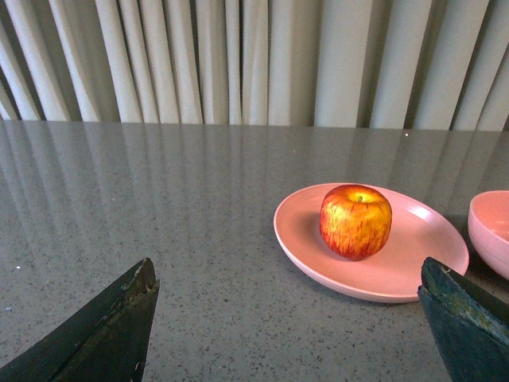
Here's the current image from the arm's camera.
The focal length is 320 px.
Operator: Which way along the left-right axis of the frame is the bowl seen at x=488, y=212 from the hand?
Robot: right
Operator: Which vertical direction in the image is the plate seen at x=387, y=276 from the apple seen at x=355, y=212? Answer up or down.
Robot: down
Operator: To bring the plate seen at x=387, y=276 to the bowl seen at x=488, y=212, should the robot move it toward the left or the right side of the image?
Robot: right
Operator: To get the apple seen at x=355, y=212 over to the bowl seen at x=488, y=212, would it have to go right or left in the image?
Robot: right
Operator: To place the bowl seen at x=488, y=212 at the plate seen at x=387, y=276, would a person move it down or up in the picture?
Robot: down
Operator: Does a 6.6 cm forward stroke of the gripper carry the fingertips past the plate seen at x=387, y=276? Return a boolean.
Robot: false
